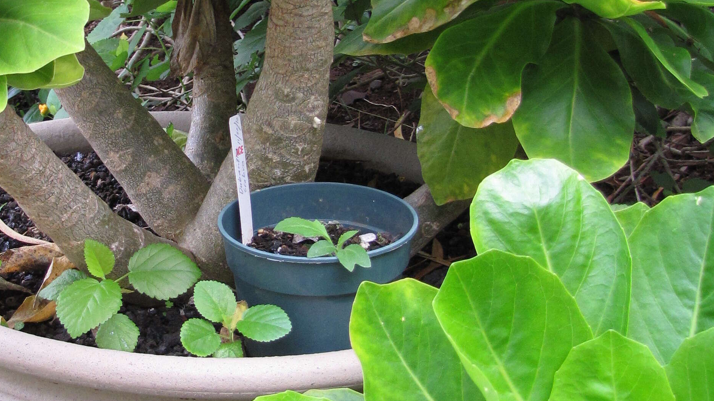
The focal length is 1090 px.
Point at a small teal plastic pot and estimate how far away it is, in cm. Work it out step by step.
Position in the image: (314, 275)
Edge pixels: (244, 340), (395, 194)
Apparent size = sqrt((395 - 244)^2 + (340 - 194)^2) = 210 px
Physical size ≈ 15.2 cm
Distance from the camera = focal length * physical size / apparent size = 1090 * 15.2 / 210 = 78.9 cm
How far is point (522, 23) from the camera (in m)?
0.787
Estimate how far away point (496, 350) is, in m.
0.571
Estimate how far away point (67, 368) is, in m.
0.713
